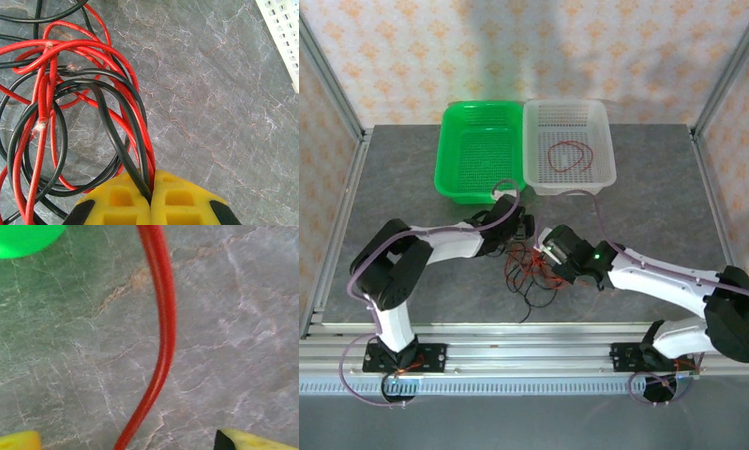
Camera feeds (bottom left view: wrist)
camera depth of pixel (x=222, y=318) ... 16.0cm.
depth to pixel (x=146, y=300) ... 14.6cm.
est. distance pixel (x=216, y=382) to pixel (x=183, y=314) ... 4.0cm.
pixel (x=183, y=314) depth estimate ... 15.1cm.
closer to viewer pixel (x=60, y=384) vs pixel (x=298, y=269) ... Pixel (x=60, y=384).
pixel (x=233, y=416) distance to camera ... 14.6cm.
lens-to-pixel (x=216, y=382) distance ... 14.7cm.
